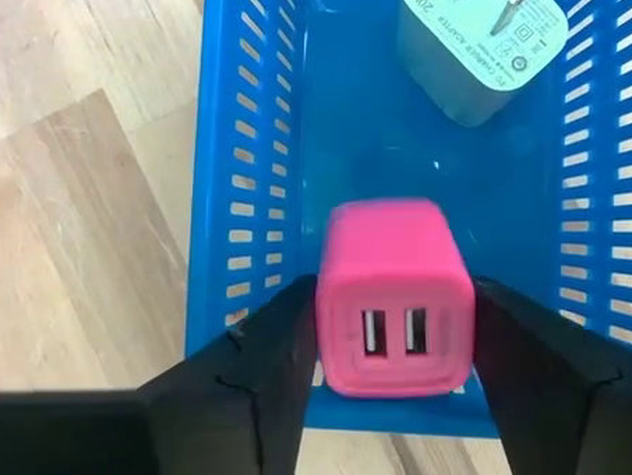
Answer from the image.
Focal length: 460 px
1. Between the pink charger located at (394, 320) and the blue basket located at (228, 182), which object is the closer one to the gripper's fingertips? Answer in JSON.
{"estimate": "pink charger"}
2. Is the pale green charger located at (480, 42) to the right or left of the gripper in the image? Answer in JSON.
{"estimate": "right"}
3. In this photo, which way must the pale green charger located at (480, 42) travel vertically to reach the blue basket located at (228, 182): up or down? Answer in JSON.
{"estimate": "down"}
